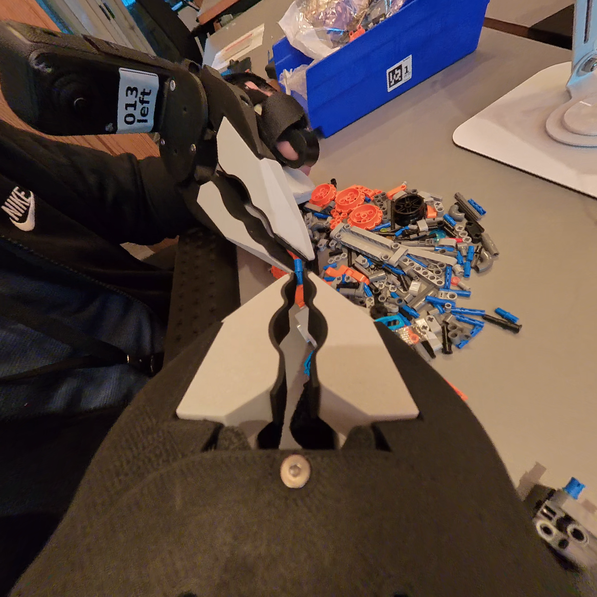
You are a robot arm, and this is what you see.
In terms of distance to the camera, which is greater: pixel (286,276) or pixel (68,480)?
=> pixel (68,480)
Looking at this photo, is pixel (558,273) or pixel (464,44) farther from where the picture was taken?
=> pixel (464,44)
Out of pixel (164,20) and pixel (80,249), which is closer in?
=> pixel (80,249)
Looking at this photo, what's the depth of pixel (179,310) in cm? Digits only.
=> 32.2
